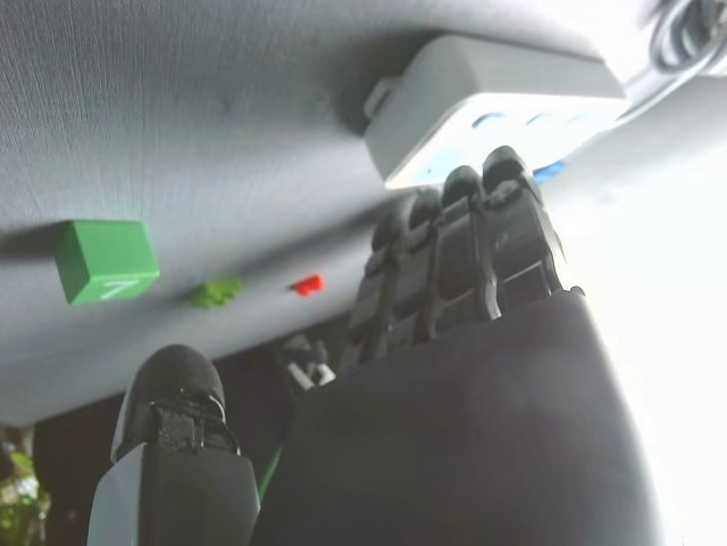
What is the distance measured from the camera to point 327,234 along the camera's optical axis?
32.5 centimetres

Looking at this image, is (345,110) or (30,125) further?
(345,110)

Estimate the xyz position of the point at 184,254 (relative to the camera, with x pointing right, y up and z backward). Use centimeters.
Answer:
(-12.8, 2.3, -23.5)

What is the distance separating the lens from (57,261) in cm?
16.6

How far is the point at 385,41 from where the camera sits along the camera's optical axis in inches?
5.84

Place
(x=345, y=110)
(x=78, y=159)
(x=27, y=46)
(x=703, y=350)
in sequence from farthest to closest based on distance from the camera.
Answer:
(x=703, y=350) > (x=345, y=110) > (x=78, y=159) > (x=27, y=46)

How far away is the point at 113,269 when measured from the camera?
6.32 inches

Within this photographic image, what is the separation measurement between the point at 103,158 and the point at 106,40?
0.163 feet

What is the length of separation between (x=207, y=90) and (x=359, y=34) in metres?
0.06

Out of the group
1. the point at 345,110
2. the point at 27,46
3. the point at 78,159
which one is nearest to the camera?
the point at 27,46

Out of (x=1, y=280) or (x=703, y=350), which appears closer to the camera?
(x=1, y=280)

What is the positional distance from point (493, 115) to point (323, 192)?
117 mm

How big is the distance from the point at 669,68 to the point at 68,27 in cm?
30.5

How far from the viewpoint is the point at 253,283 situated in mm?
362

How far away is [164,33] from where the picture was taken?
104 millimetres

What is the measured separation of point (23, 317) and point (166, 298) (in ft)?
0.29

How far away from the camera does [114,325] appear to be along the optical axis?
294 millimetres

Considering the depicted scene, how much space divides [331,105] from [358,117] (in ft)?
0.07

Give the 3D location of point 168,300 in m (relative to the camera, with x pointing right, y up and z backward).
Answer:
(-0.176, -0.008, -0.300)

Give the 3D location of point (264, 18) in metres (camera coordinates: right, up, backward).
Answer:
(-0.039, 0.084, -0.115)

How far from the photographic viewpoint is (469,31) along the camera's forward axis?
0.17 m

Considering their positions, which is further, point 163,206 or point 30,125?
point 163,206

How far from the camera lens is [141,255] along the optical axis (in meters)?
0.17
